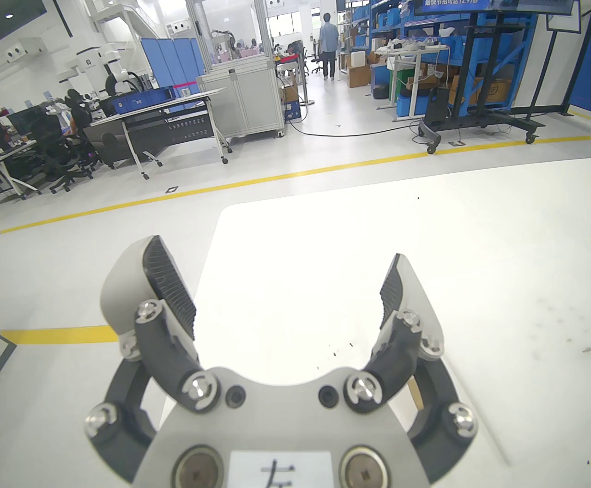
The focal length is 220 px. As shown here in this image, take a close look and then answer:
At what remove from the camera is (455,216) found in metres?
0.377

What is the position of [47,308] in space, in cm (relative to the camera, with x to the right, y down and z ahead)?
(-154.4, 41.6, 130.7)

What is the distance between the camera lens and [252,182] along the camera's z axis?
2062mm

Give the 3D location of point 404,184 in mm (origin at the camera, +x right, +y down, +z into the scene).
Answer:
(249, -125, 462)

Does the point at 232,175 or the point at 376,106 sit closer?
the point at 232,175

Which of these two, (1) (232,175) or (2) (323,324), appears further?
(1) (232,175)

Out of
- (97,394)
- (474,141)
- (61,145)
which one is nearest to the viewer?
(97,394)

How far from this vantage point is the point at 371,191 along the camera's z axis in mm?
462

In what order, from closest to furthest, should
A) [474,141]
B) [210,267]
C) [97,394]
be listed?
[210,267] < [97,394] < [474,141]

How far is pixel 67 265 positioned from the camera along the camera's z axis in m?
1.590

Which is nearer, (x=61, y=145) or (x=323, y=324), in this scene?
(x=323, y=324)

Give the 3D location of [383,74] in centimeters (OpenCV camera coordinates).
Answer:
(169.2, -297.8, 373.8)

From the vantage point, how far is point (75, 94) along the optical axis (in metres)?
2.505

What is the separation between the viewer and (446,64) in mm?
2256

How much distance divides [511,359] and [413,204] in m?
0.281

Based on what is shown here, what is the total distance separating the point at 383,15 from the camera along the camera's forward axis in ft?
12.976

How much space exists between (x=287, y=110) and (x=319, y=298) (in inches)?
141.90

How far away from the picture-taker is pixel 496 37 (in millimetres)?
1544

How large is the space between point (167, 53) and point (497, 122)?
5.680 m

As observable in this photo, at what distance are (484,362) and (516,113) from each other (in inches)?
124.56

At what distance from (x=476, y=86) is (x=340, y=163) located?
162.4 cm

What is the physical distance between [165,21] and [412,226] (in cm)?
724.9

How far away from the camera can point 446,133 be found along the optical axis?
2.167 metres
